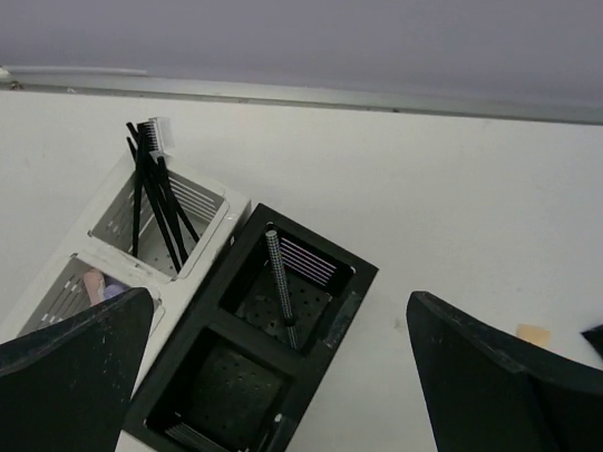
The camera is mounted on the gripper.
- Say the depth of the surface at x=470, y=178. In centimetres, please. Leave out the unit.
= 51.3
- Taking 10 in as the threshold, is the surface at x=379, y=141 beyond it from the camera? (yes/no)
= Yes.
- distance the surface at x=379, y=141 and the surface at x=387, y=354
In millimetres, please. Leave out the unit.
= 244
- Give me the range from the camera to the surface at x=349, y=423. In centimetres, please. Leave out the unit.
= 40.9
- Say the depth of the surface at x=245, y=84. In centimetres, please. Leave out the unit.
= 54.2
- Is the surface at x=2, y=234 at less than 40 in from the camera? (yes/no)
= Yes.
